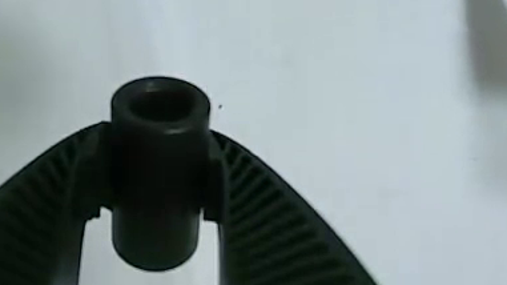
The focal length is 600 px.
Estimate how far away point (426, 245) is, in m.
0.197
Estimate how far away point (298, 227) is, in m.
0.100
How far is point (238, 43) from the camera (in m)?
0.190
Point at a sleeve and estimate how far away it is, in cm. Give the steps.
Location: (160, 187)
Opposite edges: (161, 271), (163, 78)
Size in the image = sqrt((163 - 161)^2 + (271 - 78)^2) = 193 px
Real size ≈ 4.1 cm
Distance = focal length * real size / size in the image = 600 * 4.1 / 193 = 12.7 cm
